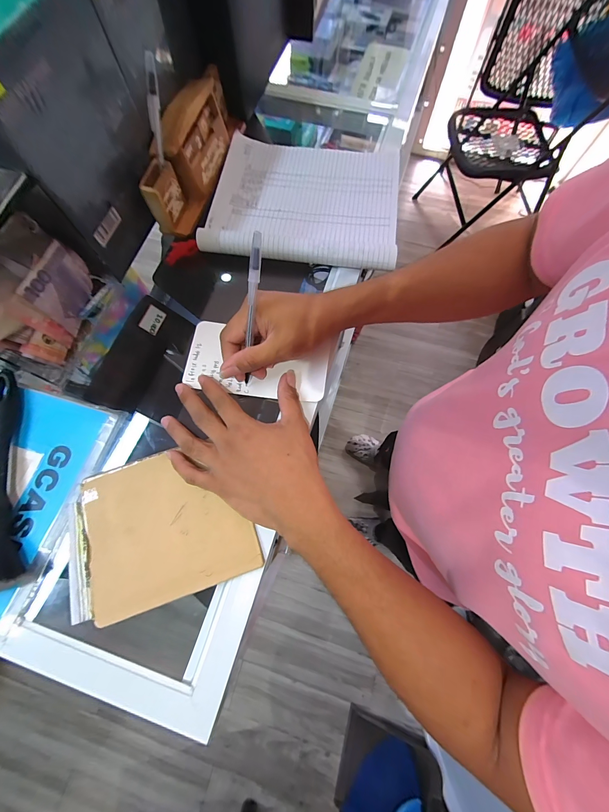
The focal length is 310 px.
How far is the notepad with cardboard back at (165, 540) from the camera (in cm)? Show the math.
Edges: (69, 595), (254, 526)
Actual size across the view ≈ 19.3 cm
Size in pixels = sqrt((254 - 69)^2 + (595 - 526)^2) = 197 px
Depth = focal length * actual size / size in pixels = 310 * 19.3 / 197 = 30.4 cm
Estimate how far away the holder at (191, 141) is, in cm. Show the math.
Edges: (205, 72), (192, 234)
Actual size across the view ≈ 21.5 cm
Size in pixels = sqrt((205 - 192)^2 + (234 - 72)^2) = 163 px
Depth = focal length * actual size / size in pixels = 310 * 21.5 / 163 = 40.9 cm
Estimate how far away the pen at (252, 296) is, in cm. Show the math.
Edges: (258, 231), (248, 347)
Actual size across the view ≈ 11.2 cm
Size in pixels = sqrt((258 - 248)^2 + (347 - 231)^2) = 116 px
Depth = focal length * actual size / size in pixels = 310 * 11.2 / 116 = 29.9 cm
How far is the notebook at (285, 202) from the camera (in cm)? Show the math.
Edges: (198, 228), (397, 251)
Actual size across the view ≈ 27.2 cm
Size in pixels = sqrt((397 - 198)^2 + (251 - 228)^2) = 200 px
Depth = focal length * actual size / size in pixels = 310 * 27.2 / 200 = 42.2 cm
